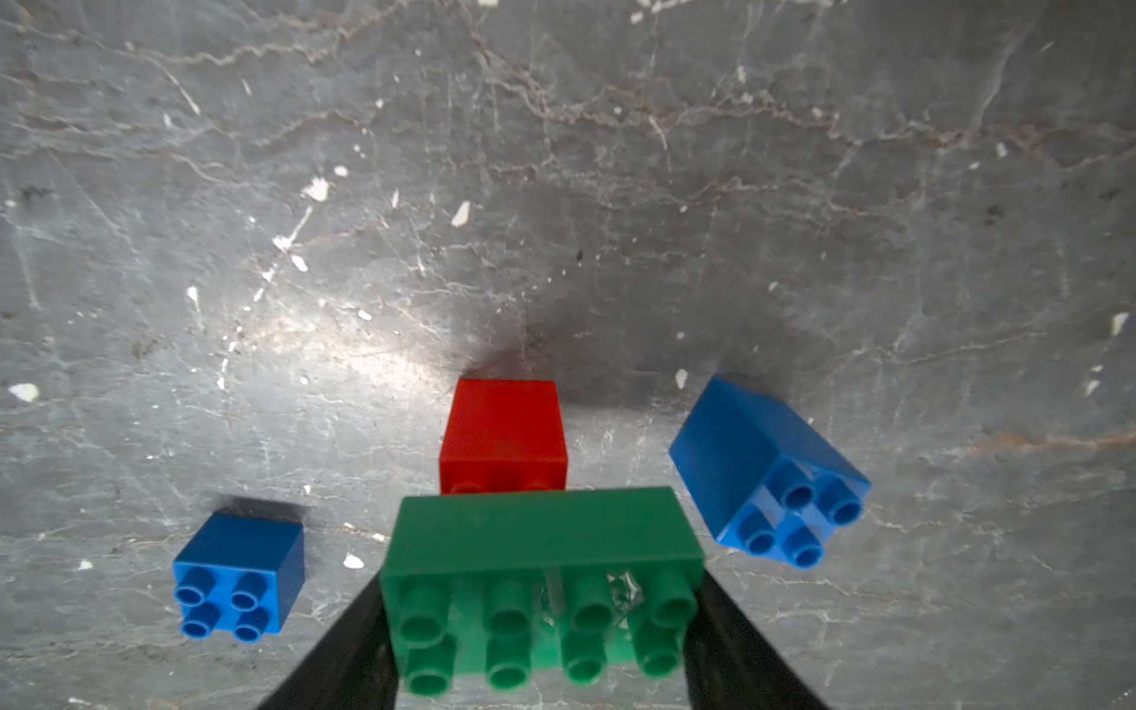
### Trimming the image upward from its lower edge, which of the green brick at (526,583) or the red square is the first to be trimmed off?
the green brick

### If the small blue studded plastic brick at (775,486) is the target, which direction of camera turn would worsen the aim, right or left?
left

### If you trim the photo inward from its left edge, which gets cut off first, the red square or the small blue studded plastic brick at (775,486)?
the red square

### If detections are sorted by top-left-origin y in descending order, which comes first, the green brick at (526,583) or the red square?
the green brick

